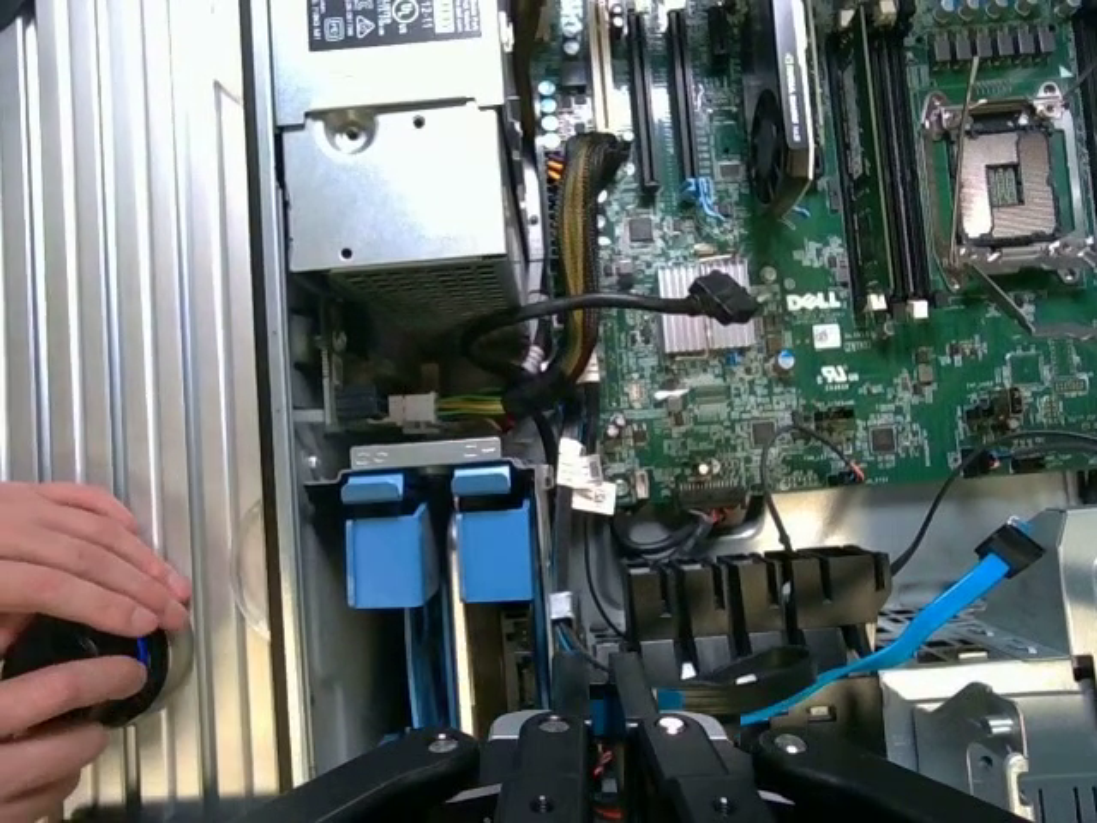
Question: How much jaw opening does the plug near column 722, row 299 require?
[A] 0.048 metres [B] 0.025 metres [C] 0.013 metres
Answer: B

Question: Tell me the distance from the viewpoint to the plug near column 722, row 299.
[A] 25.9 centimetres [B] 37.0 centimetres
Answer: A

